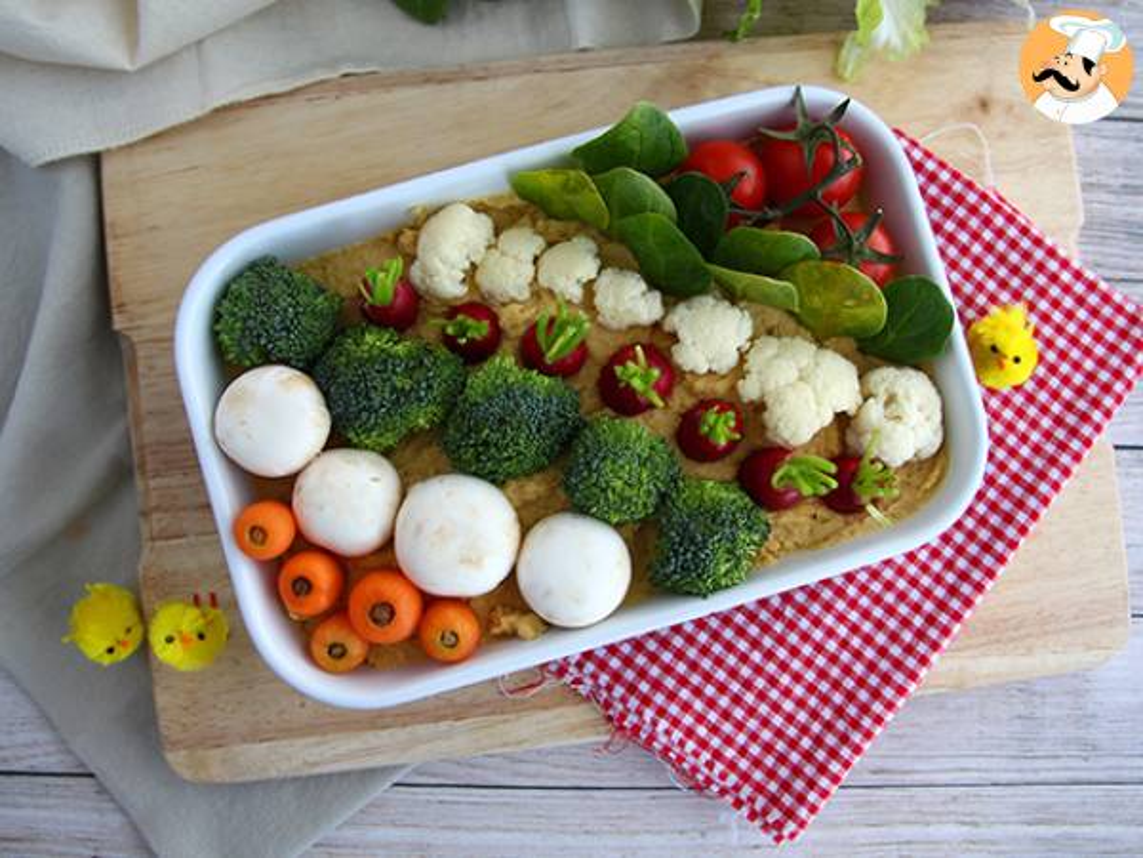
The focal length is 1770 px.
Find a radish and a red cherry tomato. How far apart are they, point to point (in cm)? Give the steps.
Radish: at (785, 477), depth ≈ 65.8 cm
Red cherry tomato: at (802, 180), depth ≈ 69.5 cm
Difference across the image ≈ 11.7 cm
Depth difference = 69.5 - 65.8 = 3.7 cm
Straight-line distance = √(difference across the image² + depth difference²) = √(11.7² + 3.7²) = 12.3 cm
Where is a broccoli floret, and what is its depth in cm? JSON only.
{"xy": [387, 386], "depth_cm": 65.8}
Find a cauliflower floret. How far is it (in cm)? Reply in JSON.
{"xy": [799, 388], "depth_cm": 66.8}
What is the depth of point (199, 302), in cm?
66.7
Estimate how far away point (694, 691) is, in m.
0.72
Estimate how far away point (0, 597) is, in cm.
77.2
